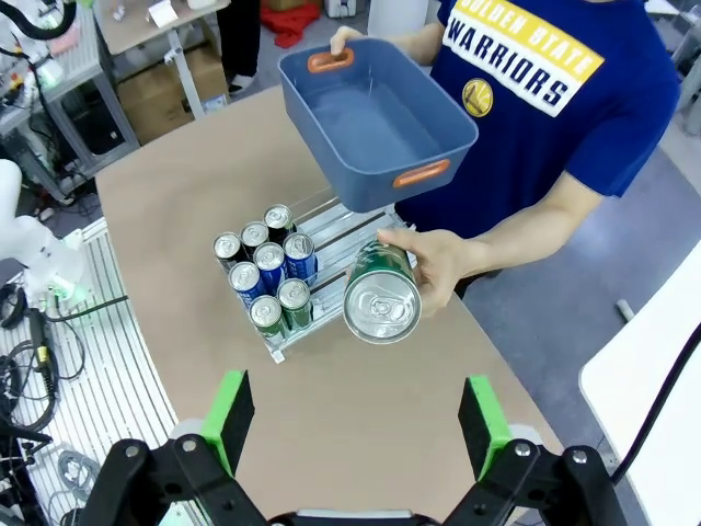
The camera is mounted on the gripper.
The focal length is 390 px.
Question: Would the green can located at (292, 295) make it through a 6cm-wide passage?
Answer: Yes.

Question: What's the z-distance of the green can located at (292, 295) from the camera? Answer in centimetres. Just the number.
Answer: 62.1

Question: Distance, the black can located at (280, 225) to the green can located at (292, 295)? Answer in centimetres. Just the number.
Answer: 14.3

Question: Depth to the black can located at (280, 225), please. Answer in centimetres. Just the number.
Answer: 69.2

